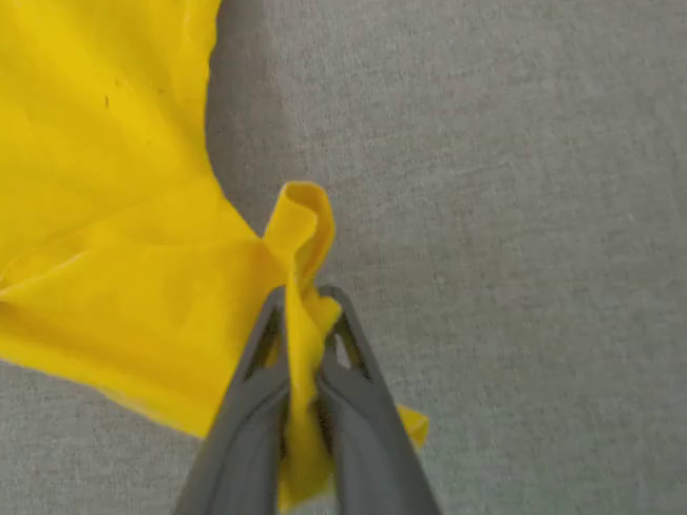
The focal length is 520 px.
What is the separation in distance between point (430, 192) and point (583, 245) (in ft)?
0.153

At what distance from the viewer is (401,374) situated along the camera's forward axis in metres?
0.154

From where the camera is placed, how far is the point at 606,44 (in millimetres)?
172

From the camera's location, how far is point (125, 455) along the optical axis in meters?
0.164

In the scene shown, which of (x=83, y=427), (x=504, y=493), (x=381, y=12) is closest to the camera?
(x=504, y=493)

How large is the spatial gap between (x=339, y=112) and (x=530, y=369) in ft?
0.336

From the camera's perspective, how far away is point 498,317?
15.3 centimetres

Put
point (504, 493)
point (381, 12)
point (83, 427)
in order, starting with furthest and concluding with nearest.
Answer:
1. point (381, 12)
2. point (83, 427)
3. point (504, 493)

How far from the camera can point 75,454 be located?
16.7cm

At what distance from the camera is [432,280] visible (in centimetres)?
15.9

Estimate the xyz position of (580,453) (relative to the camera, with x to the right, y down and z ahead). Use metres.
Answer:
(0.062, 0.052, 0.143)

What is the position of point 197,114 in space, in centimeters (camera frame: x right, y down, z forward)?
(-5.2, -5.1, 18.0)

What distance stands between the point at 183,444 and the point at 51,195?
9.6 centimetres

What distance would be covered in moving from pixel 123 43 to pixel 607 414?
7.74 inches

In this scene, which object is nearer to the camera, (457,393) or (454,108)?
(457,393)

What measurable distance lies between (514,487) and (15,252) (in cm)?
17.2

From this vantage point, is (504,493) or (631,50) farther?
(631,50)

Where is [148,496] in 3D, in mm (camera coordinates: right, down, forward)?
(-61, 74, 160)

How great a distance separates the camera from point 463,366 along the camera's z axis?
15.2 cm

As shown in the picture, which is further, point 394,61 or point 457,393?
point 394,61

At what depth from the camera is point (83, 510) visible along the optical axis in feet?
0.534

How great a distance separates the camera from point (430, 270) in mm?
160

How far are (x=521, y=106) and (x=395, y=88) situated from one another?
0.137 feet
